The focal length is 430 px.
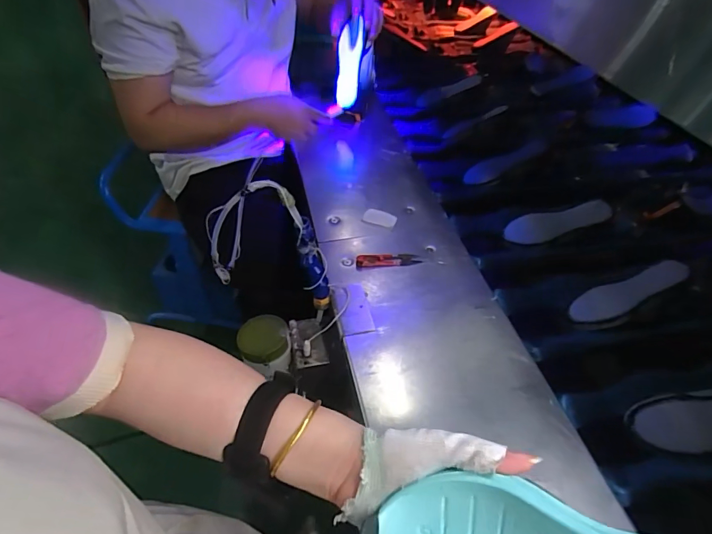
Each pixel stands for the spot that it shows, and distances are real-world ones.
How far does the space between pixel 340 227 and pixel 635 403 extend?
483 mm

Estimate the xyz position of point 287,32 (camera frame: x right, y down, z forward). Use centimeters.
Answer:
(-14.6, -50.2, 90.6)

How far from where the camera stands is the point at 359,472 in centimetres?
27.5

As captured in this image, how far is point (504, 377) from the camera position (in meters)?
0.53

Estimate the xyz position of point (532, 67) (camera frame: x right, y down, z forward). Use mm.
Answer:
(546, -619, 1326)

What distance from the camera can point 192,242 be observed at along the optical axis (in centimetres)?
100.5

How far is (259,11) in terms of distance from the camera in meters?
0.83

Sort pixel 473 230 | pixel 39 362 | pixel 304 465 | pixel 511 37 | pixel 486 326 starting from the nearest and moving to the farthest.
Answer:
pixel 39 362 → pixel 304 465 → pixel 486 326 → pixel 473 230 → pixel 511 37

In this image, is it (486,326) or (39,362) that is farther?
(486,326)

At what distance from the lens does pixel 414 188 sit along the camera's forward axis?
804 millimetres

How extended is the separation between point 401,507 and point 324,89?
100.4 centimetres

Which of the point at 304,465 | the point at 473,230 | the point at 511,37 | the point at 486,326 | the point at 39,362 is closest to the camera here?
the point at 39,362

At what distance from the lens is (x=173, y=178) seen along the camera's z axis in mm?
958

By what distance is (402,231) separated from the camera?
0.71 metres

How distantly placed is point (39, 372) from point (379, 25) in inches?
34.38

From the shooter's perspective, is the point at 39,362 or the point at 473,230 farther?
the point at 473,230

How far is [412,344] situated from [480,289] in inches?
5.71

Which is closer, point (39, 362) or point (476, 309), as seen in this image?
point (39, 362)

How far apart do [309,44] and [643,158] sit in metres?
0.93

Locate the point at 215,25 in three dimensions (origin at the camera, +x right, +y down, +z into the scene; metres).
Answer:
(-0.263, -0.453, 0.795)

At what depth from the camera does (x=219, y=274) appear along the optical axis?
60.1cm

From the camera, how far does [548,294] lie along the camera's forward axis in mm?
693

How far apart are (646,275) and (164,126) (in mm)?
874
